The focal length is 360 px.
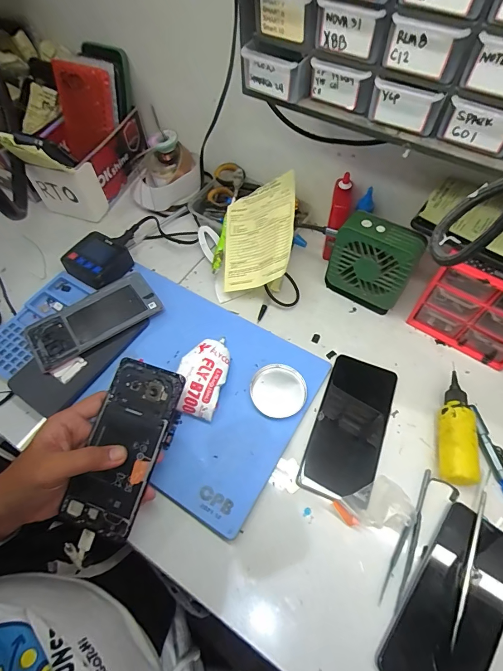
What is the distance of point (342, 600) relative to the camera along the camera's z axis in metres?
0.328

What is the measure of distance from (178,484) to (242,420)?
0.304 feet

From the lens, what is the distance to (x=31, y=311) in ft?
1.564

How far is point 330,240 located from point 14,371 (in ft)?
1.394

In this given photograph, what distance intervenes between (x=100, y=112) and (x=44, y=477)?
513mm

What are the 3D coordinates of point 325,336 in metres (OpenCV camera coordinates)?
(0.095, 0.001, 0.468)

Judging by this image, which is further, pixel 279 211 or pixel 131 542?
pixel 279 211

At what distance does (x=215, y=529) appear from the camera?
0.351m

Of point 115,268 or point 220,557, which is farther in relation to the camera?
point 115,268

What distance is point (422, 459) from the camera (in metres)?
0.393

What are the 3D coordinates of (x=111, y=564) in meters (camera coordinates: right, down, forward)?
(-0.153, 0.249, 0.393)

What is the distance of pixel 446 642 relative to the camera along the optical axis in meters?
0.303

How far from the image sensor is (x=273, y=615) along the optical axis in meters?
0.324

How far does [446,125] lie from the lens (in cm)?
27.1

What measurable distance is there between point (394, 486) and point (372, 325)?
0.198 metres

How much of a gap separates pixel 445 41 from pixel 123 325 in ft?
1.327

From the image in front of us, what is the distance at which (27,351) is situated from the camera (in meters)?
0.451

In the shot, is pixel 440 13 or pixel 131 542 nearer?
pixel 440 13

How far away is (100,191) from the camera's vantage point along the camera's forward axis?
562mm

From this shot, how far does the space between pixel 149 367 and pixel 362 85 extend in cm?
31.3

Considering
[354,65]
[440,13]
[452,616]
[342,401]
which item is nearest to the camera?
[440,13]

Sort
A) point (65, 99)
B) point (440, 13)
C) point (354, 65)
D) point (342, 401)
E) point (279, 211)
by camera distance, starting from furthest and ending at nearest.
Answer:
point (65, 99), point (279, 211), point (342, 401), point (354, 65), point (440, 13)

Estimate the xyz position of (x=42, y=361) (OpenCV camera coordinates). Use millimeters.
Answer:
(-248, 30, 429)
